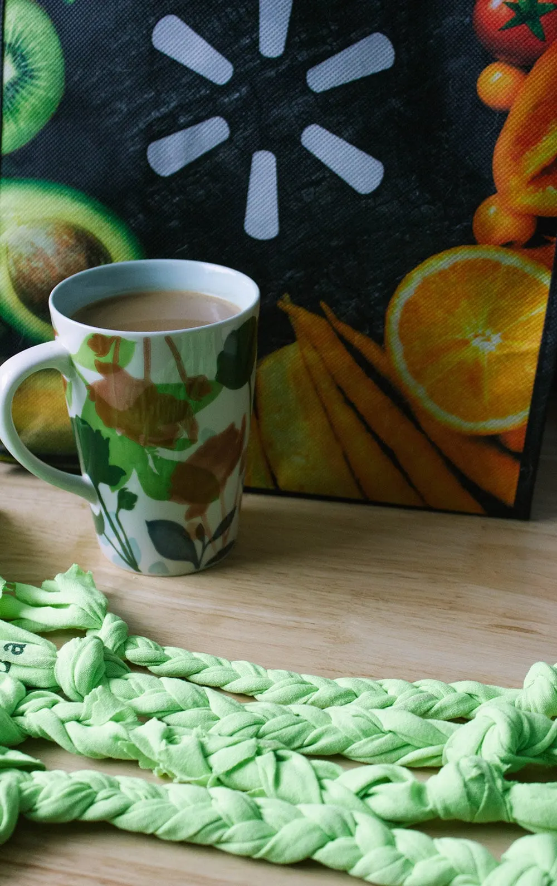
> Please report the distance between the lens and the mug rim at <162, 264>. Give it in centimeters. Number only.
60.4
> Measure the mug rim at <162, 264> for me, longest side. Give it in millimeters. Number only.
90
